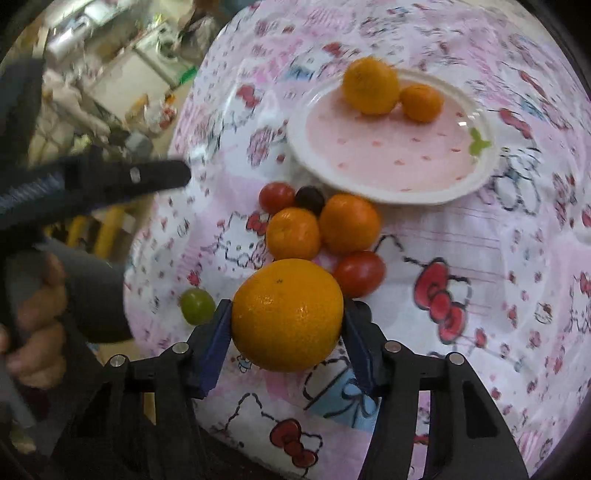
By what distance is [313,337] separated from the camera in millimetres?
95

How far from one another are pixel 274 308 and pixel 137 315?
197mm

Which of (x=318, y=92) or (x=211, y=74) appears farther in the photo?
(x=211, y=74)

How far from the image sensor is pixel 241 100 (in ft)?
0.801

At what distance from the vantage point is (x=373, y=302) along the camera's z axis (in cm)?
14.3

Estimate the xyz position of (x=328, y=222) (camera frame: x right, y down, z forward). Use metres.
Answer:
(0.028, -0.016, 0.151)

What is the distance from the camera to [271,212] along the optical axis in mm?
183

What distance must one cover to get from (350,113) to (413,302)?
19.3 cm

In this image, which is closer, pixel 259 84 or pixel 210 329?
pixel 210 329

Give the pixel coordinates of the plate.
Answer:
(480, 174)

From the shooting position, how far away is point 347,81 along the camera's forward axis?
6.86 inches

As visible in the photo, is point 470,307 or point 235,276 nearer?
point 470,307

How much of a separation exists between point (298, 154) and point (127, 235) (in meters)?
1.423

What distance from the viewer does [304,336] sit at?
95 millimetres

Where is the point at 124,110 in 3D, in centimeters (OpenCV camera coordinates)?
(-156.0, -130.5, 147.7)

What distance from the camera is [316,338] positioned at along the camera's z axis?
0.096 m

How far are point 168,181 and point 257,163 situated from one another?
13.0 centimetres

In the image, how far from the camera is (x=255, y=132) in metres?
0.231
